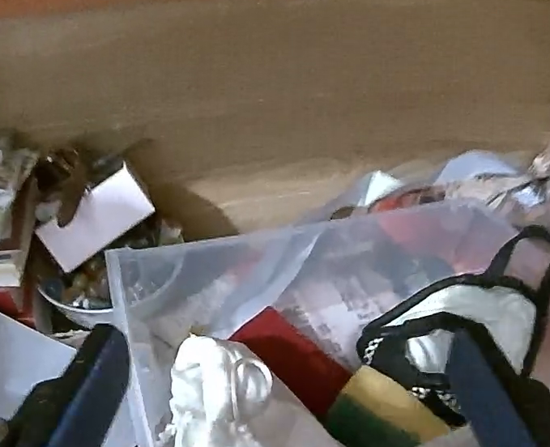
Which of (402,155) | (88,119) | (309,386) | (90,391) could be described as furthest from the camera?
(402,155)

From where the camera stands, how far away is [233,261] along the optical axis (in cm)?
30.6

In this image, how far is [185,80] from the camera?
1.111 feet

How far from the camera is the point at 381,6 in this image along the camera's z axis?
1.150ft

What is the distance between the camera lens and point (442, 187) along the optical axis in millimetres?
478

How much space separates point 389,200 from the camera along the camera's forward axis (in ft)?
1.503

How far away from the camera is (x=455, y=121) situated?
439 millimetres

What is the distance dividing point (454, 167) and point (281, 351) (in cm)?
27.5

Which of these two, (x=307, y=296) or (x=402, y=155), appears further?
(x=402, y=155)

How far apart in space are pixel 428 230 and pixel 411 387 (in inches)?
5.44

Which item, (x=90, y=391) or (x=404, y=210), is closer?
(x=90, y=391)

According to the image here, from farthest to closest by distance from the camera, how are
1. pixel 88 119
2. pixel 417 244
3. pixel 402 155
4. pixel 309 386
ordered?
pixel 402 155, pixel 417 244, pixel 88 119, pixel 309 386

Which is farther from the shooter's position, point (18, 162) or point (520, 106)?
point (520, 106)

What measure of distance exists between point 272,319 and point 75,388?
229mm

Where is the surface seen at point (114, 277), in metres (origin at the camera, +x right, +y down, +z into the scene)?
(-0.083, 0.028, 0.247)

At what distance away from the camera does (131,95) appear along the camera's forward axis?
1.087 ft

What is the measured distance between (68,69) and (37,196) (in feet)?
0.288

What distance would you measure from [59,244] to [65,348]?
65mm

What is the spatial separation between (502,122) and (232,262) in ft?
1.054

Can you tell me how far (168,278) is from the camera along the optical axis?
11.69 inches

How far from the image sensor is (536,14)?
0.394 metres

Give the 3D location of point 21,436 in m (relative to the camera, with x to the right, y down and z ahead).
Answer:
(-0.044, 0.038, 0.073)

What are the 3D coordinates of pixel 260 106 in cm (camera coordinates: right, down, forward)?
(-1.1, -8.9, 37.0)
